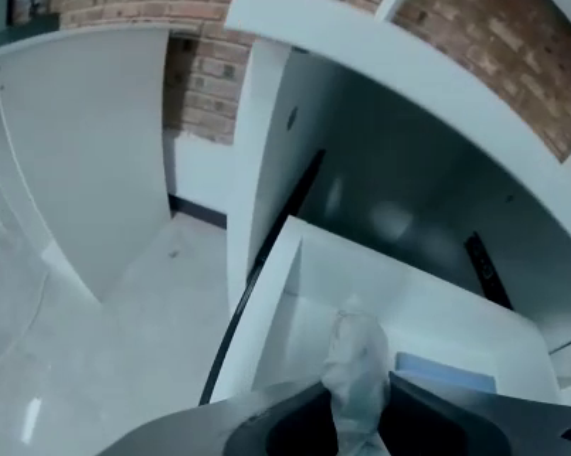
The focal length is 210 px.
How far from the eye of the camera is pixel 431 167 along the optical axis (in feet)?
1.679

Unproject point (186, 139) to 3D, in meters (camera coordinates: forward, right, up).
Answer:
(0.842, -0.389, 0.341)

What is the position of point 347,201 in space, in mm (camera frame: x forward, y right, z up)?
(649, 188, 85)

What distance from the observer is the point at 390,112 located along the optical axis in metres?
0.474

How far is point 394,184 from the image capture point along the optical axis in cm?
57.6

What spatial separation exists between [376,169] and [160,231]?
2.860ft

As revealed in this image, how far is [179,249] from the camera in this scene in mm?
885

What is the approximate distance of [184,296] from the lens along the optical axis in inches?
29.96

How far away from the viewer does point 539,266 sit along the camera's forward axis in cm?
17.1

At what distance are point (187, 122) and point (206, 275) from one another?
1.876 feet

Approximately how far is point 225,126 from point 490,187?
2.749 ft

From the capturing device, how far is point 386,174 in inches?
22.36

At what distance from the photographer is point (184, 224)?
3.192ft

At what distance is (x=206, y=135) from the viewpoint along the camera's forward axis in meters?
0.827

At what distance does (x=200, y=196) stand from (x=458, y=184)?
3.141ft

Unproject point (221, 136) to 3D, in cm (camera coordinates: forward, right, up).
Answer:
(81.6, -24.3, 33.6)

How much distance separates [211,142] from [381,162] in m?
0.619
